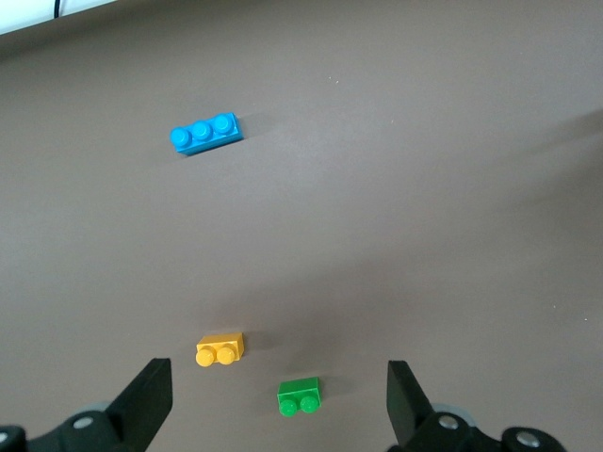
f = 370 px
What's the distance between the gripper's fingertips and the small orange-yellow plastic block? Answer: The small orange-yellow plastic block is 15.6 in away.
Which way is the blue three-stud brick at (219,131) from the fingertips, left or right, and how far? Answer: Should be 4.4 in left.
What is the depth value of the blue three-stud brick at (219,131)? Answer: Approximately 20.4 in.
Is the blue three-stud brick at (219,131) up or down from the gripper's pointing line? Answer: You'd move up.
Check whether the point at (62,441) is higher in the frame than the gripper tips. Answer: No.
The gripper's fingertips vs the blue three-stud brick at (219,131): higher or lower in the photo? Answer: In the photo, the gripper's fingertips appear lower than the blue three-stud brick at (219,131).
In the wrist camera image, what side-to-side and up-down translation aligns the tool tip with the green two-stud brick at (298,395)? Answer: Go 0.0 in right and 8.6 in down.
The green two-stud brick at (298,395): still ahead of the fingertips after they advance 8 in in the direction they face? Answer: yes
